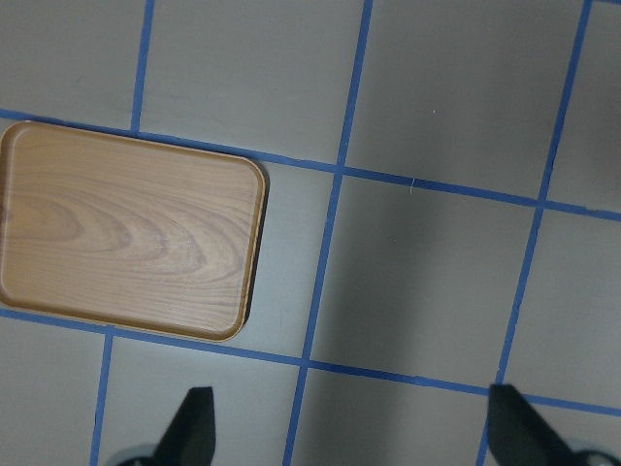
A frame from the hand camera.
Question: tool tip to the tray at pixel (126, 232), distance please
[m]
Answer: 0.444 m

